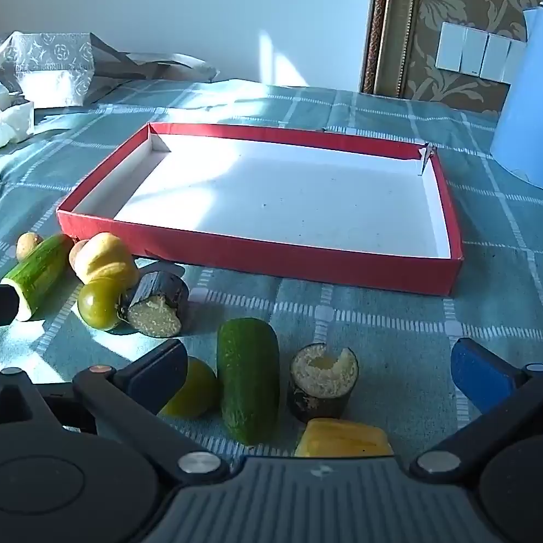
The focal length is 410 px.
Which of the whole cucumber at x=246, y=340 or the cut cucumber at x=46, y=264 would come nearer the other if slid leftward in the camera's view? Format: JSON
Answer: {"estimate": "the whole cucumber"}
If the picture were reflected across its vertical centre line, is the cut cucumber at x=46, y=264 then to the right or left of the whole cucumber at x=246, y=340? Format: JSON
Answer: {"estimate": "right"}
